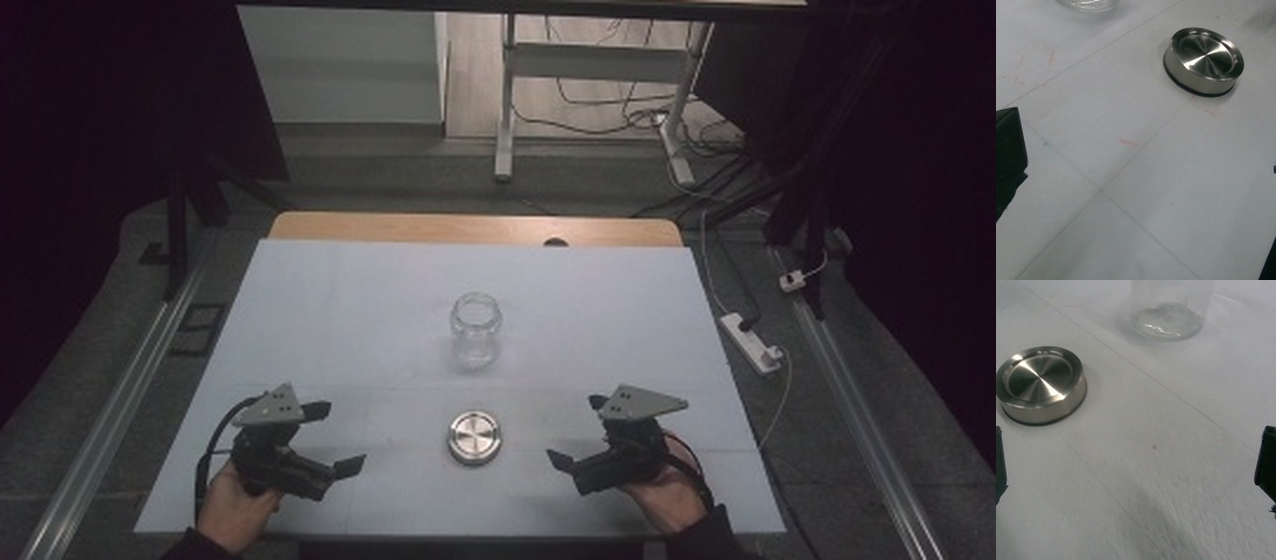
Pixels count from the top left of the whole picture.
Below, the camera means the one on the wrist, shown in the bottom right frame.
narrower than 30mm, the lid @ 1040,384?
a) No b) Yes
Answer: a
